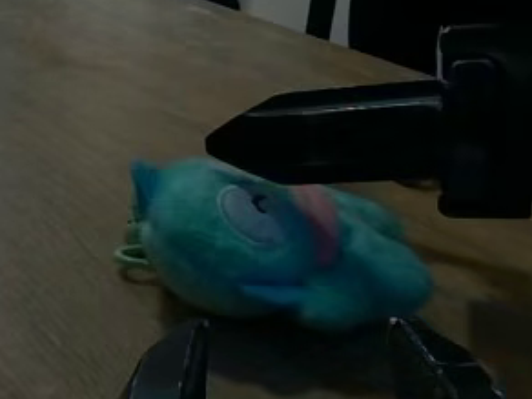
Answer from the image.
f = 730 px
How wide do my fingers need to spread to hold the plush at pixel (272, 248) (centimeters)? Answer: Roughly 4.5 centimeters.
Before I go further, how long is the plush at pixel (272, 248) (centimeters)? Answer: That's around 10.4 centimeters.
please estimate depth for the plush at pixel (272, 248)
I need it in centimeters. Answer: It's 22.9 centimeters away.
